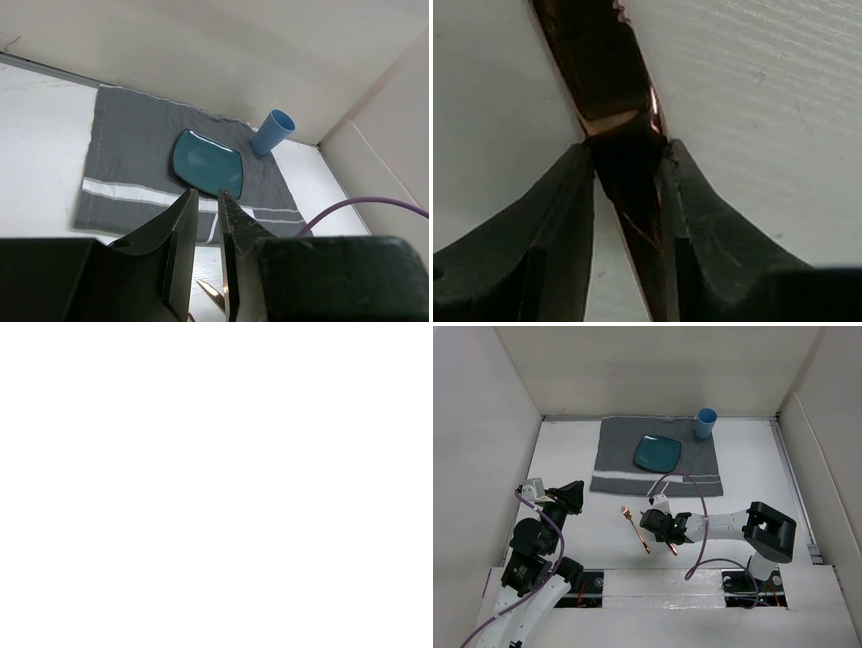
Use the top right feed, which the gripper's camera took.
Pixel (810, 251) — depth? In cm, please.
15.8 centimetres.
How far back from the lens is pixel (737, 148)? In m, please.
0.148 metres.
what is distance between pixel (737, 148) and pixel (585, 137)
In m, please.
0.036 metres.
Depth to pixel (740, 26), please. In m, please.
0.136 metres.
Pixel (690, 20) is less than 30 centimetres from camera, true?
Yes.
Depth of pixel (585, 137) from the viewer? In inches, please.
5.8 inches.
